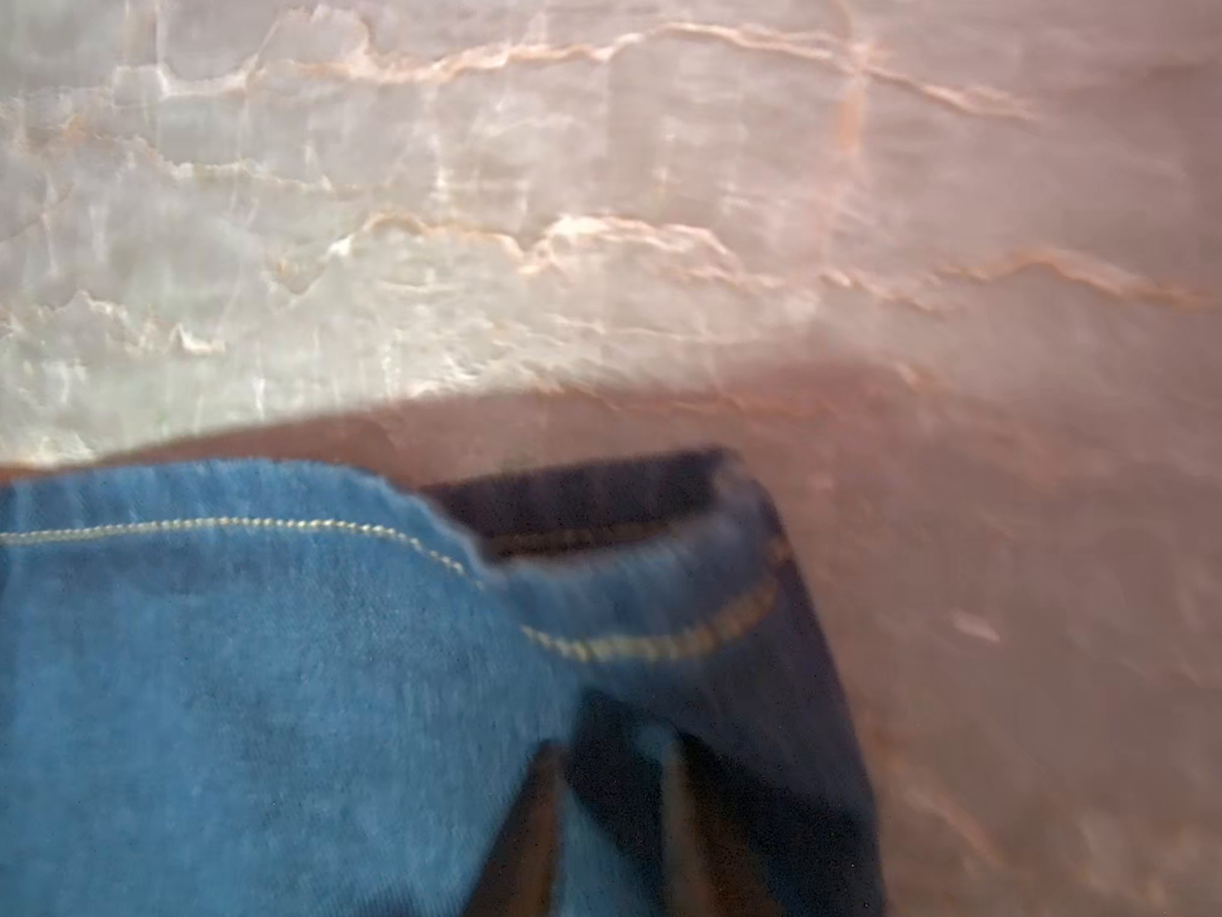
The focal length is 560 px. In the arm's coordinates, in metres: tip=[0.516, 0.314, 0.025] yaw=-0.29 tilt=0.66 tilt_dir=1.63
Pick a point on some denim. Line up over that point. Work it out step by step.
Denim: at (194, 697)
Spot straight below the gripper: (611, 772)
Gap right in the picture ~ -0.090 m
Gap up in the picture ~ 0.005 m
Picture right, in the arm's axes = (cos(yaw), sin(yaw)) = (cos(-0.29), sin(-0.29)) = (0.958, -0.286)
Picture up, in the arm's axes = (-sin(yaw), cos(yaw)) = (0.286, 0.958)
Move = gap right * picture right + gap up * picture up = -0.090 * (0.958, -0.286) + 0.005 * (0.286, 0.958) = (-0.085, 0.031) m
New position = tip + move = (0.516, 0.314) + (-0.085, 0.031) = (0.431, 0.345) m
Distance to move = sqrt((-0.085)**2 + 0.031**2) = 0.090 m
Already lined up (within 0.02 m)? 0.090 >= 0.02, so no
